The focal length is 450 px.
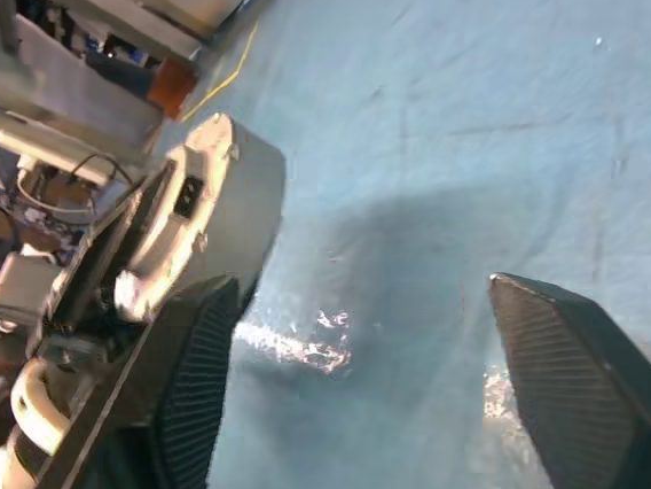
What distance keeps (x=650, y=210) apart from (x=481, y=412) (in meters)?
0.086

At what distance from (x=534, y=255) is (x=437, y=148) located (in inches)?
3.70

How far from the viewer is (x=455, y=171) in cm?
22.5

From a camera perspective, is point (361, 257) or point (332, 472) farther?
point (361, 257)

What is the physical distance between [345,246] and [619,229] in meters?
0.147

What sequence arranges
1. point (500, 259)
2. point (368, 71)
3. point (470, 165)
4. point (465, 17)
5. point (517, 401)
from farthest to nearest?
point (368, 71) → point (465, 17) → point (470, 165) → point (500, 259) → point (517, 401)

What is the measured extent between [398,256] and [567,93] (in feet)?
0.341

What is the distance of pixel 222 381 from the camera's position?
0.090 metres

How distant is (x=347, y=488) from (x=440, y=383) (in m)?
0.061

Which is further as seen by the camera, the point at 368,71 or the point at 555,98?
the point at 368,71

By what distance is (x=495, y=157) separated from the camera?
0.208 metres

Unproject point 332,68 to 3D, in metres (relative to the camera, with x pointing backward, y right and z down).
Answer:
(-0.395, 0.007, -0.155)

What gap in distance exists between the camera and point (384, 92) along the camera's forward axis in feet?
1.013

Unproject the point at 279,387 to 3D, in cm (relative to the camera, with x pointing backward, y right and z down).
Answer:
(-26.1, -2.7, 8.2)

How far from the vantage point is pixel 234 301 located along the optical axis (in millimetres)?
101

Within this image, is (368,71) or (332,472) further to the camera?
(368,71)

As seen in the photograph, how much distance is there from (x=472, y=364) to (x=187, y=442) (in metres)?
0.127

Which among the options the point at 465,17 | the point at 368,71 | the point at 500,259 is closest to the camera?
the point at 500,259

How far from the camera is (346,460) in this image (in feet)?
0.651

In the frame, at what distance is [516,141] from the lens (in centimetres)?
20.2

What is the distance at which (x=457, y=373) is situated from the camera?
0.175 meters

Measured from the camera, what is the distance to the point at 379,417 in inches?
7.68

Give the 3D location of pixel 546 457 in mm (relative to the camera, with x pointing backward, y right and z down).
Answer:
(-80, 38, 37)
